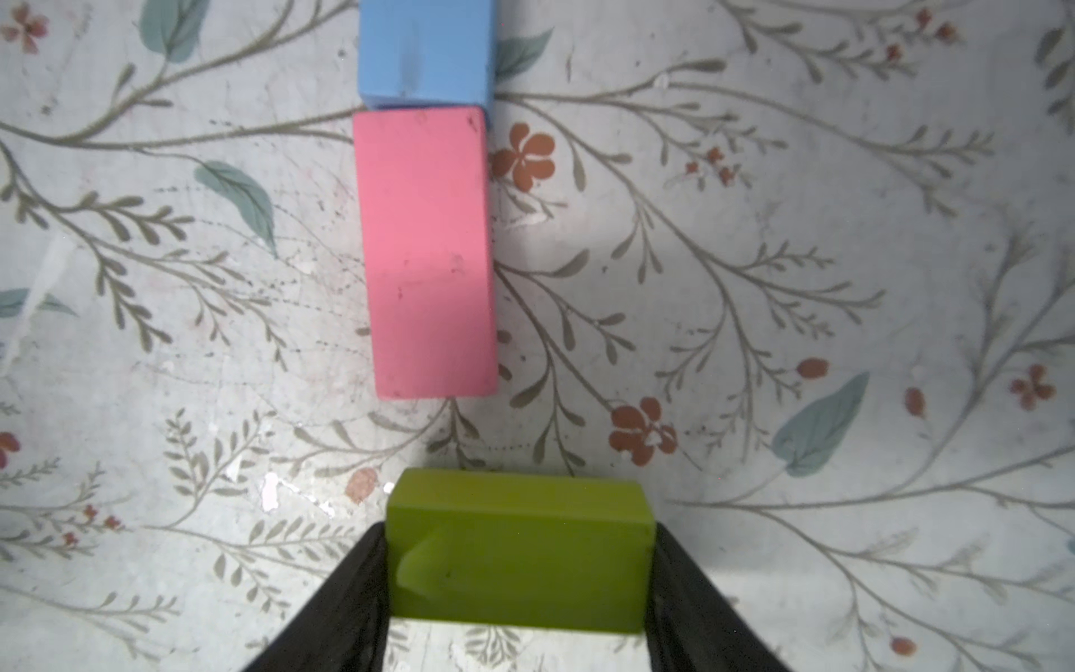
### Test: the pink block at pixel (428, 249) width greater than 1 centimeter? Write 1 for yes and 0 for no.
1

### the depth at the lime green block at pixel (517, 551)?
From the viewpoint of this photo, the lime green block at pixel (517, 551) is 8 centimeters away.

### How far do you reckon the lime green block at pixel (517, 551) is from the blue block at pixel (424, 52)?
A straight line from the lime green block at pixel (517, 551) to the blue block at pixel (424, 52) would be 10 centimeters long.

